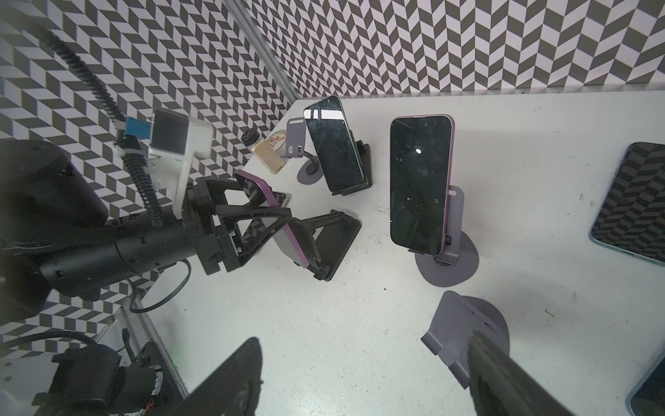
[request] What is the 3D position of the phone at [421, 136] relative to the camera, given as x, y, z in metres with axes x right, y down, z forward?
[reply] 0.072, -0.079, 0.241
